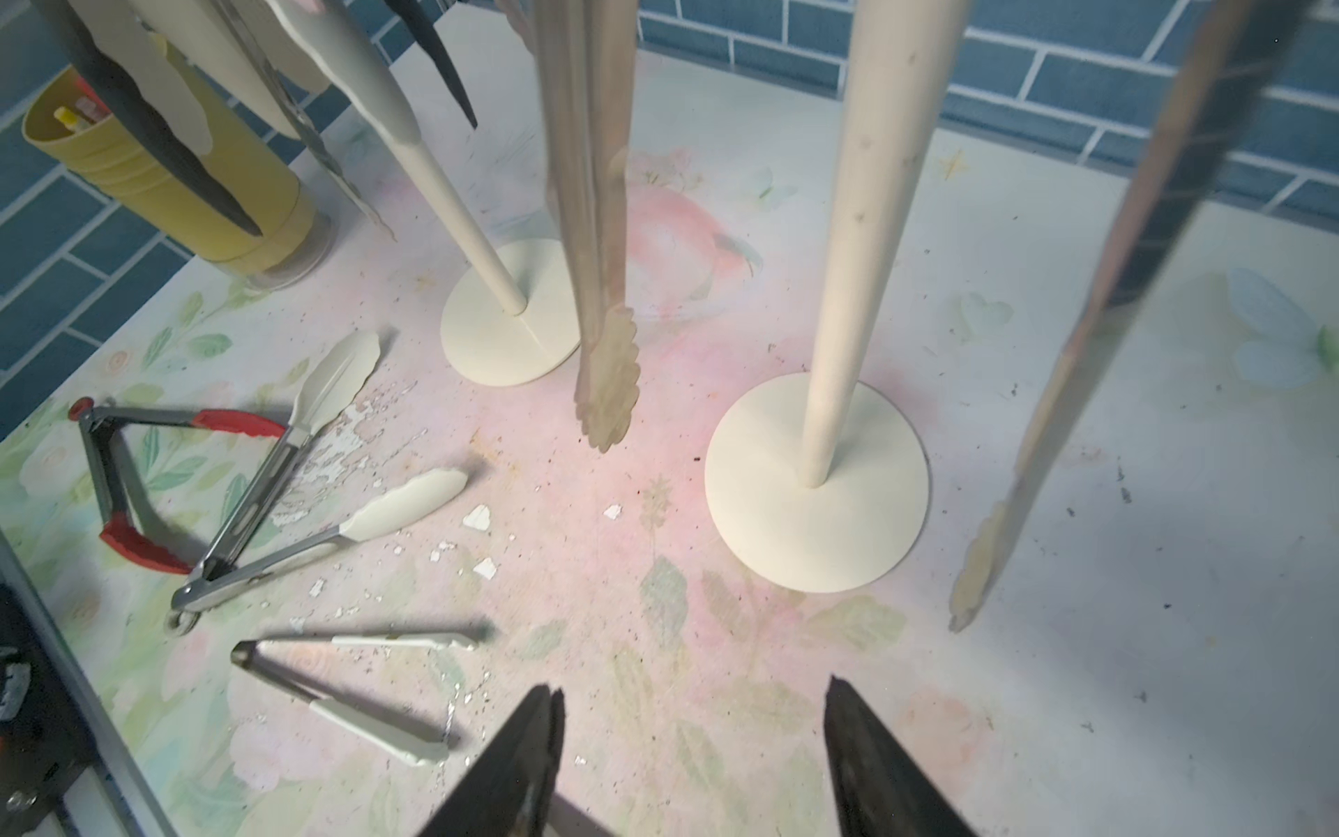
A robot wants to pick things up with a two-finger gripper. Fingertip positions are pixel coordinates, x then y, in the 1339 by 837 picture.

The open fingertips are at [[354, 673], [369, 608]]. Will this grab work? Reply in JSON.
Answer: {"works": true}

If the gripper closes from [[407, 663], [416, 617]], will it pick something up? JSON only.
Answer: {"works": true}

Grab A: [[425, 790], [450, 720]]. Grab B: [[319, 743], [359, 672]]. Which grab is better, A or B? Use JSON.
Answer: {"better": "B", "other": "off_balance"}

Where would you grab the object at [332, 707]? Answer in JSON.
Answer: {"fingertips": [[324, 728], [348, 681]]}

